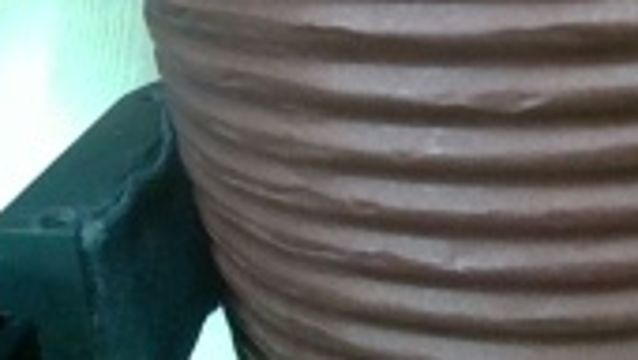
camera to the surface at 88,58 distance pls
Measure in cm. ~26.4 centimeters
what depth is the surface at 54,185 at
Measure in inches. ~3.0 inches
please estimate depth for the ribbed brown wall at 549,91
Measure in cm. ~4.9 centimeters
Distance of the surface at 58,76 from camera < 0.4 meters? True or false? true
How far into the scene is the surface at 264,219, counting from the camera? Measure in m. ~0.065 meters
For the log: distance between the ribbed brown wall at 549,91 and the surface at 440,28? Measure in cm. ~0.8 centimeters
